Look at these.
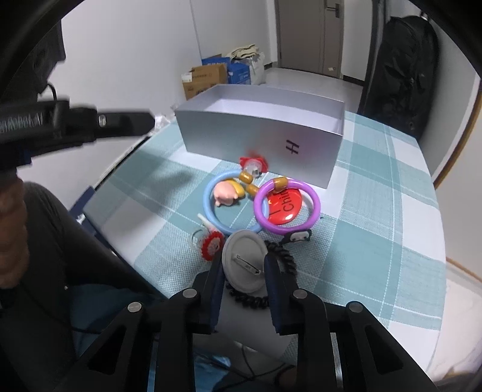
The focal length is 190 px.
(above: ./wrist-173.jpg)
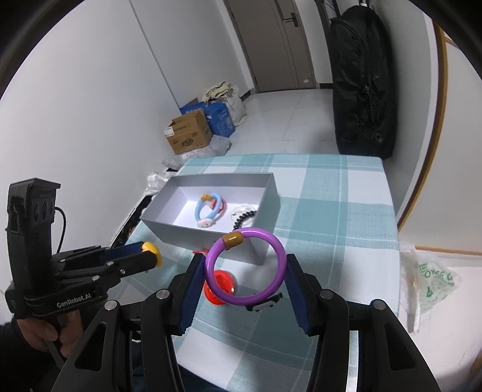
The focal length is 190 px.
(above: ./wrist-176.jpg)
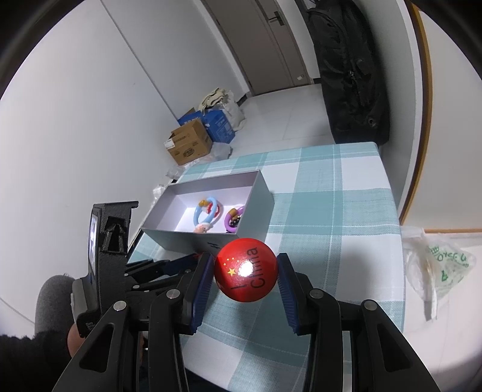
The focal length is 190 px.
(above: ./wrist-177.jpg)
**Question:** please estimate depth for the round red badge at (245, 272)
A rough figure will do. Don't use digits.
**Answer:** one hundred six millimetres

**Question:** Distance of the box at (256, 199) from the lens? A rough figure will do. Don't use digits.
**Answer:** two hundred thirteen millimetres

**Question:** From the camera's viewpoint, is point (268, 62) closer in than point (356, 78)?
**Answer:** no

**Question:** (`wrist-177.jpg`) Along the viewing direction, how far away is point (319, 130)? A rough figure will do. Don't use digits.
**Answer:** one thousand one hundred nine millimetres

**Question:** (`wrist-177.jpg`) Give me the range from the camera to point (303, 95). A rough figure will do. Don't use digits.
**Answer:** one thousand six hundred seventy millimetres

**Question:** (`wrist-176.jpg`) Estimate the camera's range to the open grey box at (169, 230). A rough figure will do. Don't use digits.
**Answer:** two hundred thirty-one millimetres

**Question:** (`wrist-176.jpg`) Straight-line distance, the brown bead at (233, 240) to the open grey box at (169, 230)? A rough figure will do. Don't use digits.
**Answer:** one hundred fifty millimetres

